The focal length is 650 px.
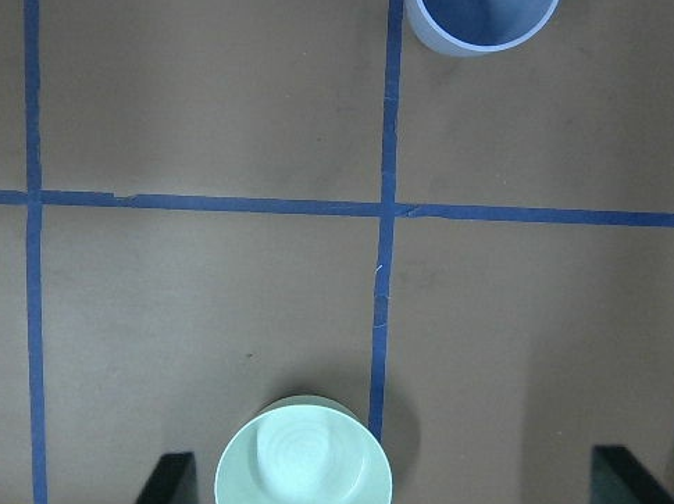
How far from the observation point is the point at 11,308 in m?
0.461

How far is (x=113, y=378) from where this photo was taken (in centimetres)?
47.2

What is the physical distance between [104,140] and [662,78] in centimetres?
38.4

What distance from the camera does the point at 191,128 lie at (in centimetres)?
44.0

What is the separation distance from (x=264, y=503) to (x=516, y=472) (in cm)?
18.8

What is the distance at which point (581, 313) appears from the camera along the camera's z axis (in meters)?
0.466

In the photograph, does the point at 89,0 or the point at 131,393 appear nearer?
the point at 89,0

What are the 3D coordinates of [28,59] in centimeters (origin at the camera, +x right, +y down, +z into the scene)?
(-20.7, -13.0, 43.1)

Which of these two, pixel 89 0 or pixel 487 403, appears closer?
pixel 89 0

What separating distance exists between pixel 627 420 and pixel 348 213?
259 millimetres

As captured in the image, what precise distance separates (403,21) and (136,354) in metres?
0.299

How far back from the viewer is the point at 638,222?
45.5 centimetres

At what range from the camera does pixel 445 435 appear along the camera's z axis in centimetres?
48.2

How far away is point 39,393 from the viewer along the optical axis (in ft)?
1.551

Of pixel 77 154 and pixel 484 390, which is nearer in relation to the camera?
pixel 77 154

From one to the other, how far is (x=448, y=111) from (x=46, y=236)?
292 mm

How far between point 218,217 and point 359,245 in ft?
0.328

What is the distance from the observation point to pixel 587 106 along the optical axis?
17.32 inches

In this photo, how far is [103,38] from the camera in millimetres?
429

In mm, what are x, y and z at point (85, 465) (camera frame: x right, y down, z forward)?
(-185, 158, 483)

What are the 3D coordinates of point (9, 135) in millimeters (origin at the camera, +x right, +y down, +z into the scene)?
(-224, -80, 440)
